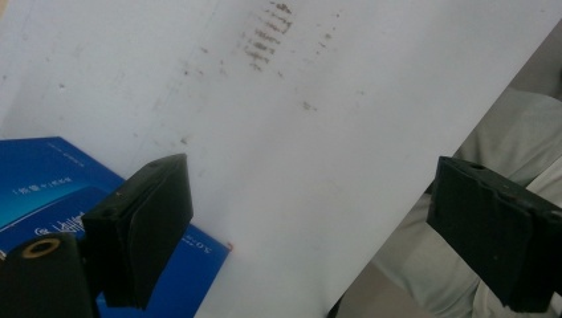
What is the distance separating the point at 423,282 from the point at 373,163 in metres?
0.280

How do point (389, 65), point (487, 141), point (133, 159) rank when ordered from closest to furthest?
point (389, 65) → point (133, 159) → point (487, 141)

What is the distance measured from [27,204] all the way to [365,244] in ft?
1.062

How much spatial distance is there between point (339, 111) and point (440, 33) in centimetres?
12.7

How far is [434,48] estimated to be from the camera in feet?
0.967

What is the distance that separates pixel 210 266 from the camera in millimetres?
303

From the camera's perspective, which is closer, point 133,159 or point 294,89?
point 294,89

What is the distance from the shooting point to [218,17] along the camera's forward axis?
303 mm

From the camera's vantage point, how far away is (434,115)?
306 mm

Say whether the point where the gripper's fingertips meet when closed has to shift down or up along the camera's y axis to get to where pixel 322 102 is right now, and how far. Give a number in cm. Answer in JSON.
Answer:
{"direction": "up", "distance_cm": 6.9}

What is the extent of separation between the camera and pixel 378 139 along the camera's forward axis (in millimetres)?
314

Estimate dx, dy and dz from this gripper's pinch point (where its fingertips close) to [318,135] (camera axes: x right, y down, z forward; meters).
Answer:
(0.032, -0.033, 0.204)

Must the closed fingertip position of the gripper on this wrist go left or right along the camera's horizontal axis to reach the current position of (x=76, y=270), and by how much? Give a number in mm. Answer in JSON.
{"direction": "left", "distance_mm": 49}

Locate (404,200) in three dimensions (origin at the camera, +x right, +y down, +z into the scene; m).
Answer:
(0.139, 0.047, 0.324)

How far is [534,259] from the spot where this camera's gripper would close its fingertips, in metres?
0.070

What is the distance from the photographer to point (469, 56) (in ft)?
0.964

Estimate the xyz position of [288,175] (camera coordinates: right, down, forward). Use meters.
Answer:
(0.008, 0.018, 0.327)

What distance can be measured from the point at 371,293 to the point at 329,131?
921mm

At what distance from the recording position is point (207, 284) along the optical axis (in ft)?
0.925

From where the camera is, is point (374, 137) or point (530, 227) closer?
point (530, 227)

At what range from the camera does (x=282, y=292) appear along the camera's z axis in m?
0.352

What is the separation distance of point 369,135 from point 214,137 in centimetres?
17.2

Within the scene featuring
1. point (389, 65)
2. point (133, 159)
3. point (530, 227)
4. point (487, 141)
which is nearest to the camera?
point (530, 227)

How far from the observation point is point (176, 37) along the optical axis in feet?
1.014

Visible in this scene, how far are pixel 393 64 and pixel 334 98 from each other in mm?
69

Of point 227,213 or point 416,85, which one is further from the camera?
point 227,213

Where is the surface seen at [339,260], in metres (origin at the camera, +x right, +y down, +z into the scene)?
(0.070, 0.120, 0.341)
